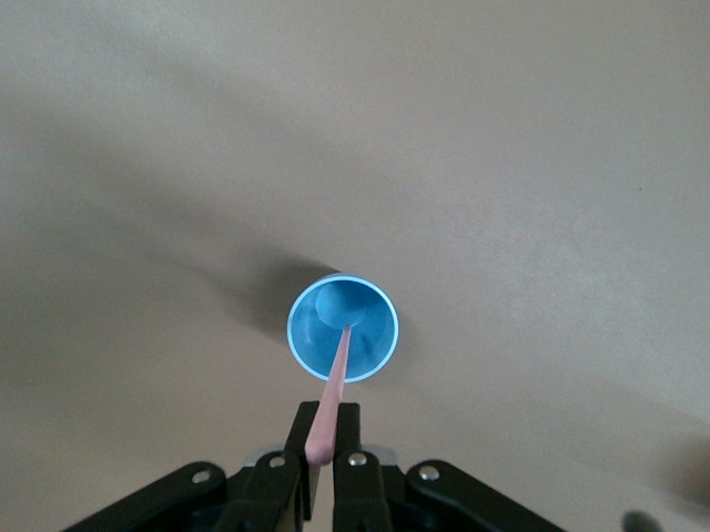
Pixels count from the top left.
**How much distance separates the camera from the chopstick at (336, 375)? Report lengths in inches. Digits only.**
7.7

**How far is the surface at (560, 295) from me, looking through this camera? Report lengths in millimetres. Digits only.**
412

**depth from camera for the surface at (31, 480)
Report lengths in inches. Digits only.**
16.1

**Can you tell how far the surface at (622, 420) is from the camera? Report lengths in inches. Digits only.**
16.9

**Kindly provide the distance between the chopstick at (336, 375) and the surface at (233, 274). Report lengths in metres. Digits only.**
0.230

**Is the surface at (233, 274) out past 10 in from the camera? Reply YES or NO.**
YES.

